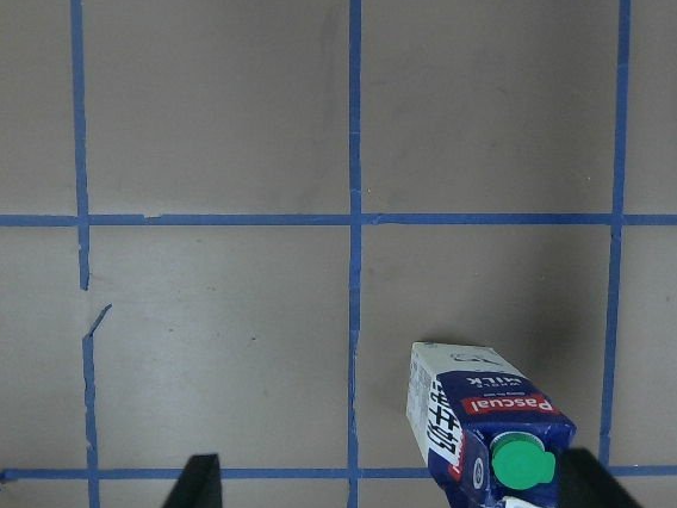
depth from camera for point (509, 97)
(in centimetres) Approximately 49.0 centimeters
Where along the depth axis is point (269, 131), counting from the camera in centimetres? Approximately 49.3 centimeters
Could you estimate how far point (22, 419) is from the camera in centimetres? Approximately 51.6 centimeters
